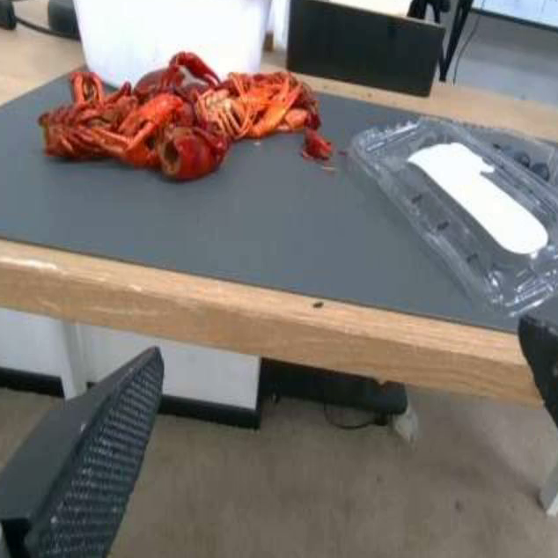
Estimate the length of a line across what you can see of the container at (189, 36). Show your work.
True size ≈ 18.3 cm
Endpoints: (81, 36), (263, 36)
Size in the image = 263 - 81 = 182 px
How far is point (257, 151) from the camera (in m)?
0.37
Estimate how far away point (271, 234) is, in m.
0.27
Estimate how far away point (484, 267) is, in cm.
27.8
